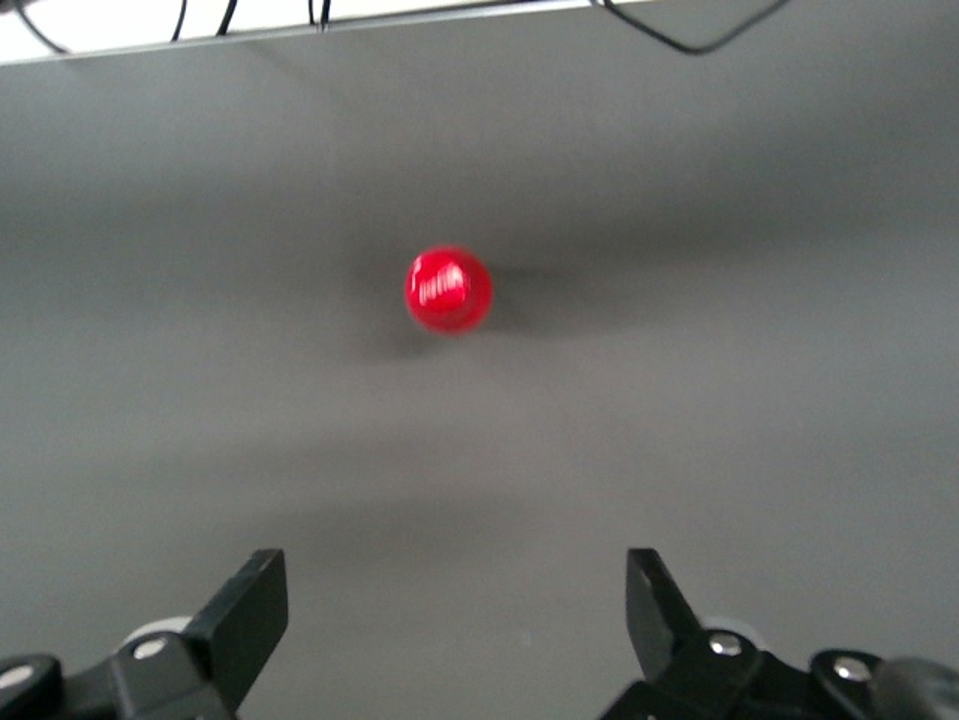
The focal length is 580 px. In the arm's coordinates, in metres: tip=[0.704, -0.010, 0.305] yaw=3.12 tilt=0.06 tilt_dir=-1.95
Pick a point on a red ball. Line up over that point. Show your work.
Red ball: pixel (450, 290)
Going straight down, the gripper lands at: (468, 402)
Offset right in the image ≈ -0.005 m
Offset up in the image ≈ 0.079 m
Image right, in the arm's axes = (cos(yaw), sin(yaw)) = (cos(3.12), sin(3.12)) = (-1.000, 0.022)
Image up, in the arm's axes = (-sin(yaw), cos(yaw)) = (-0.022, -1.000)
Move = offset right × image right + offset up × image up = -0.005 × (-1.000, 0.022) + 0.079 × (-0.022, -1.000) = (0.003, -0.079) m
Goal = tip + move = (0.704, -0.010) + (0.003, -0.079) = (0.707, -0.089) m
Distance to move = √(0.003² + (-0.079)²) = 0.079 m
Already lined up (within 0.02 m)? 0.079 ≥ 0.02, so no
